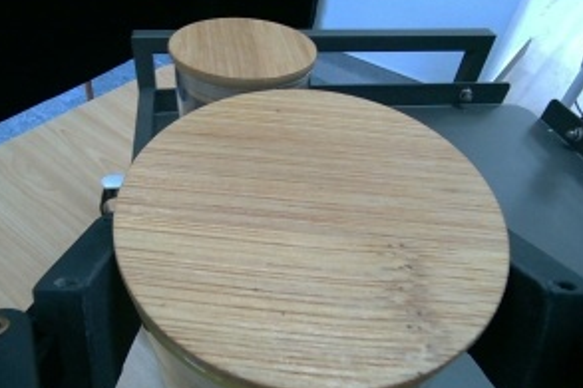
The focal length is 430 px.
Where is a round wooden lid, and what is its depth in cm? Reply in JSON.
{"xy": [309, 239], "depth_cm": 6.0}
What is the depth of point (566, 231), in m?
0.241
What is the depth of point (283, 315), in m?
0.053
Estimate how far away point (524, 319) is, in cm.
6.7
